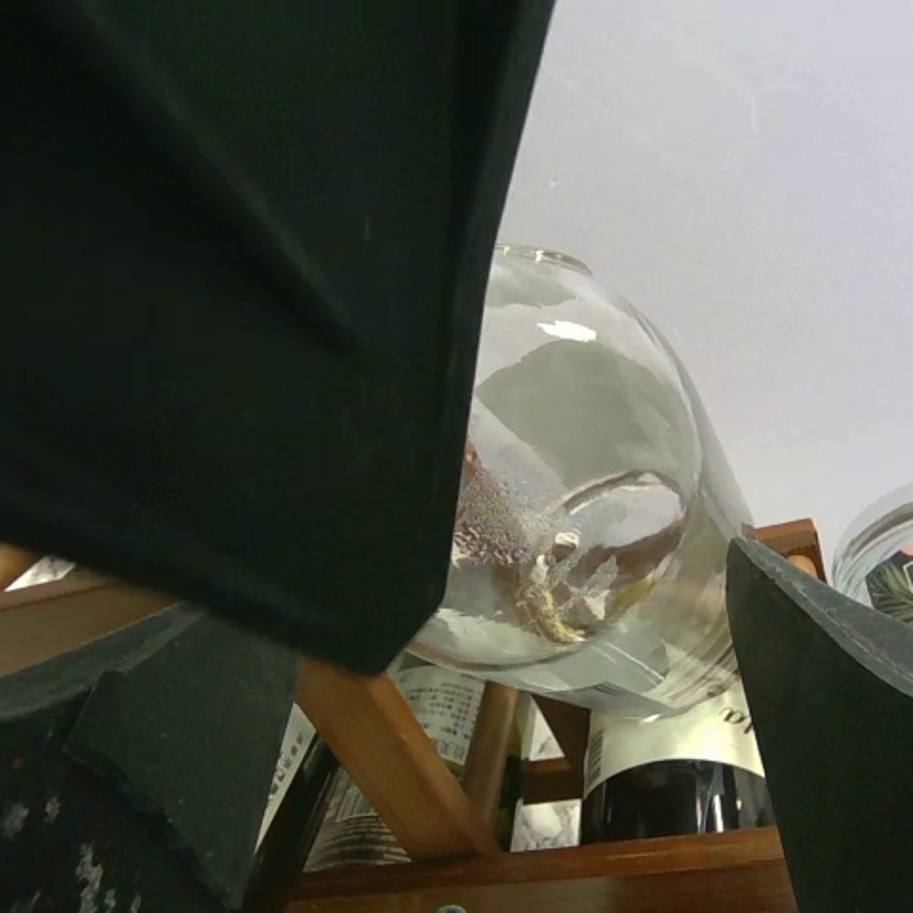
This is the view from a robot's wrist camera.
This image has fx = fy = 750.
Of the gripper's right or left sides in the wrist camera view, which one has the wine bottle at pixel column 672, row 775? right
To centre the white label at pixel column 716, row 731 in the photo, should the white label at pixel column 716, row 731 be slid left or right, as seen from the camera? left
If a curtain were drawn across the photo starting from the right edge, would the white label at pixel column 716, row 731 be hidden before the centre is? yes
